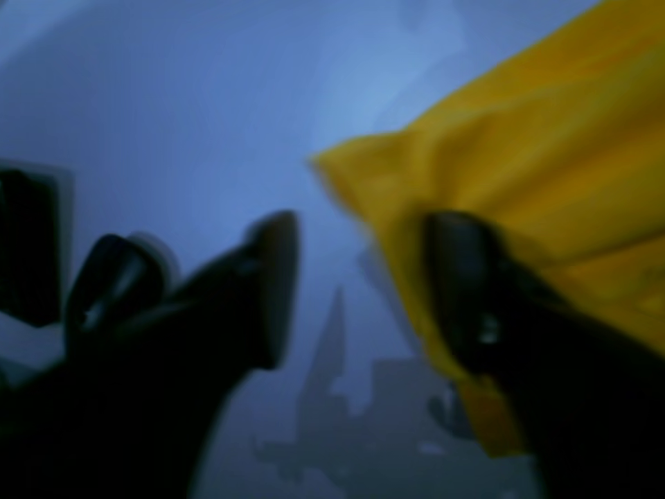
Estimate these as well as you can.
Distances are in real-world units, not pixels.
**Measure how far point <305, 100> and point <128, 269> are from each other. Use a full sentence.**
Point <305, 100> and point <128, 269> are 167 mm apart.

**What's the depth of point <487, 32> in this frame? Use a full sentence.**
The camera is separated from point <487, 32> by 157 mm.

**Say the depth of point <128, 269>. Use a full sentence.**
From the lens, point <128, 269> is about 268 mm away.

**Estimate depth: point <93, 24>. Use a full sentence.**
Seen from the camera, point <93, 24> lies at a depth of 281 mm.

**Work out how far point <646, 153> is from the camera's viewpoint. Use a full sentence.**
As far as I can tell, point <646, 153> is 128 mm from the camera.

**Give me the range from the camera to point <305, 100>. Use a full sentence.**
Point <305, 100> sits 205 mm from the camera.

